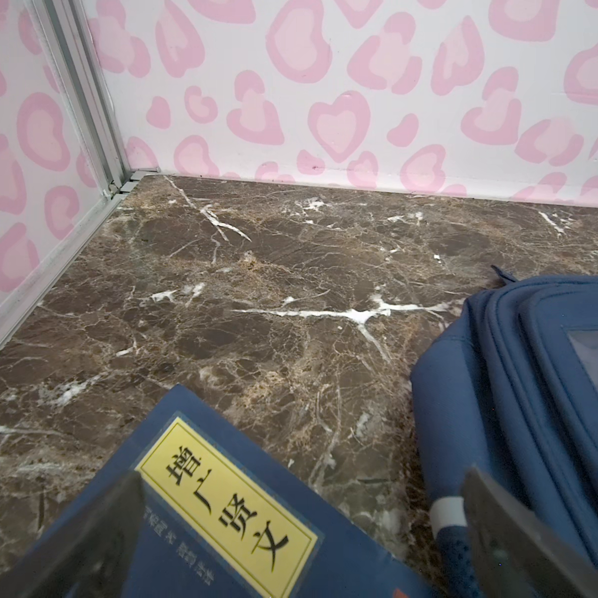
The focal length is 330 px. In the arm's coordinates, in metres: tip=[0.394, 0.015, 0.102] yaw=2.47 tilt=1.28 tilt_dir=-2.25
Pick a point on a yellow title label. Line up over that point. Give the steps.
Yellow title label: pixel (247, 526)
Going straight down, the gripper lands at: (289, 562)
Gap right in the picture ≈ -0.020 m
Gap up in the picture ≈ 0.012 m
Picture right, in the arm's axes = (cos(yaw), sin(yaw)) = (cos(2.47), sin(2.47)) = (-0.783, 0.622)
Picture up, in the arm's axes = (-sin(yaw), cos(yaw)) = (-0.622, -0.783)
Move = gap right · picture right + gap up · picture up = -0.020 · (-0.783, 0.622) + 0.012 · (-0.622, -0.783) = (0.008, -0.022) m
Target = tip + move = (0.394, 0.015) + (0.008, -0.022) = (0.402, -0.007) m
Distance to move = √(0.008² + (-0.022)²) = 0.023 m
Lined up before moving (within 0.02 m)? 0.023 ≥ 0.02, so no
